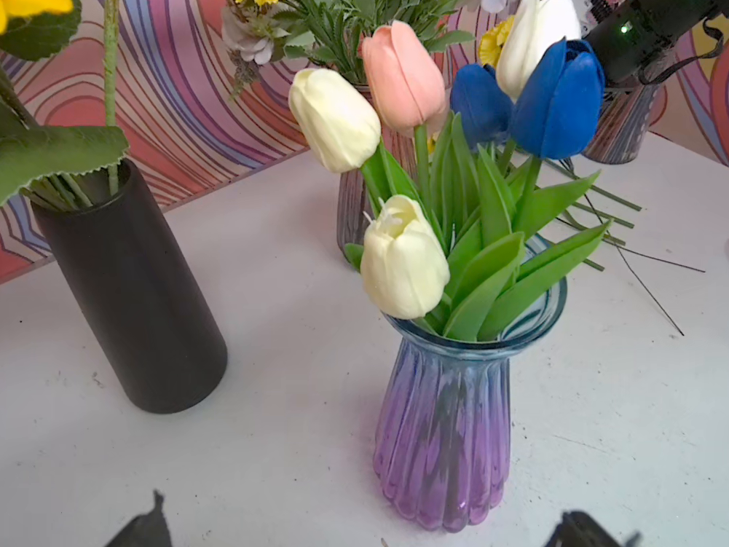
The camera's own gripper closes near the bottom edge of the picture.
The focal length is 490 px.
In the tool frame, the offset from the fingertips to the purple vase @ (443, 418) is 2.0 inches right, 4.6 inches down and 6.2 inches forward.
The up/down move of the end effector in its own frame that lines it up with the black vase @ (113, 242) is 1.9 inches down.
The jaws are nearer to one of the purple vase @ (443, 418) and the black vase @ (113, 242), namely the purple vase.
